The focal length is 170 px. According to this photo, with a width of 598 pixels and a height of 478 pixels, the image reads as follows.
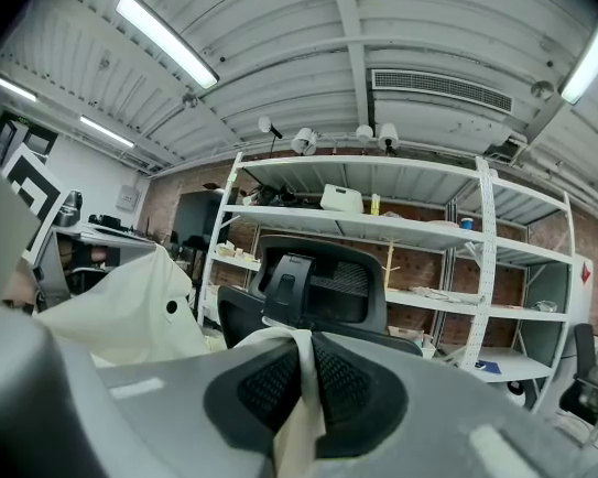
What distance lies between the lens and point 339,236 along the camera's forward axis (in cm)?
157.3

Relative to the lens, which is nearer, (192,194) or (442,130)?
(442,130)

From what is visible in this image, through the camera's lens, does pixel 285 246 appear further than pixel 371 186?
No

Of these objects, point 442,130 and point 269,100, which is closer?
point 442,130

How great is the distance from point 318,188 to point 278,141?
38.03 inches

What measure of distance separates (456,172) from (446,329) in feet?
4.321

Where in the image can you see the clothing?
(291, 437)

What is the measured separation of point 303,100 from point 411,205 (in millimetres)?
1630

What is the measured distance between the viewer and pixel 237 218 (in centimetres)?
158.2

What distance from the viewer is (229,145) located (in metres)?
2.379

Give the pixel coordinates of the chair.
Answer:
(316, 283)

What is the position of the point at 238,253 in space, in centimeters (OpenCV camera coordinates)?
(-48.8, 11.5, 130.1)

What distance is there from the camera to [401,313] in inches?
48.55

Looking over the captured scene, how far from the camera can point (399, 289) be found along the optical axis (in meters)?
1.297

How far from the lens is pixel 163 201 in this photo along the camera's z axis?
3.169 meters

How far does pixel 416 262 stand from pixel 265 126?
1.851 metres

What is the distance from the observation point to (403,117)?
45.90 inches

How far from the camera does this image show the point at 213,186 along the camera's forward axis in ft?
6.261

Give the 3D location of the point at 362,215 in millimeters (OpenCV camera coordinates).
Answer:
(373, -144, 932)
